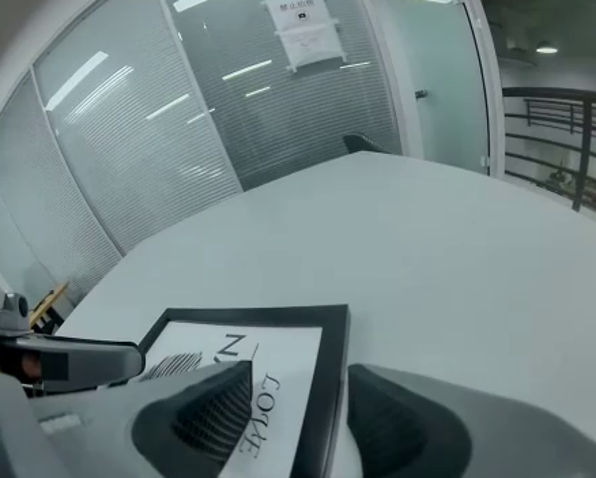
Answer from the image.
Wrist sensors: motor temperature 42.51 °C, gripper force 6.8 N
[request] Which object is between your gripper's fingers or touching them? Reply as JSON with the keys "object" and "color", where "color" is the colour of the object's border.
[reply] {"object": "picture frame", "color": "black"}
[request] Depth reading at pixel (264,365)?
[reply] approx. 11.4cm
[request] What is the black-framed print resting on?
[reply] the white table
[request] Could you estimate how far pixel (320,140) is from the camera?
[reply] approx. 122.5cm
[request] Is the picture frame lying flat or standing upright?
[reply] The picture frame is lying flat.
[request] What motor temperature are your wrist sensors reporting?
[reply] The motor temperature is 42.51 °C.
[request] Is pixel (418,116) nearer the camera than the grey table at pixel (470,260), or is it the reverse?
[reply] the grey table at pixel (470,260)
